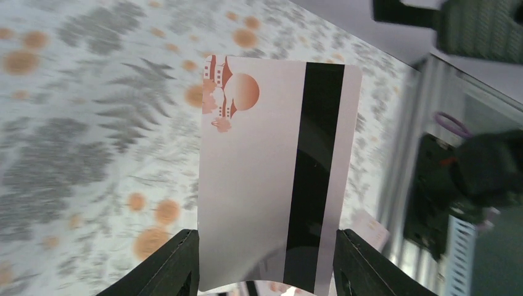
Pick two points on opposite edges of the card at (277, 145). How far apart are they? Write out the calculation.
True span ≈ 8.0 cm
Endpoints: (268, 280), (283, 60)
Span in the image = √((283 − 268)² + (280 − 60)²) = 221 px
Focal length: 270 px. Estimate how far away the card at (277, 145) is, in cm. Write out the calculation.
Depth = focal length × true span / span in the image = 270 × 8.0 / 221 = 9.8 cm
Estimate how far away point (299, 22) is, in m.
0.52
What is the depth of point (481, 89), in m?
0.57
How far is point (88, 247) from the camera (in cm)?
29.7
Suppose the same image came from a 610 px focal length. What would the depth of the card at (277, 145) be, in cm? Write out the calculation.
Depth = focal length × true span / span in the image = 610 × 8.0 / 221 = 22.1 cm
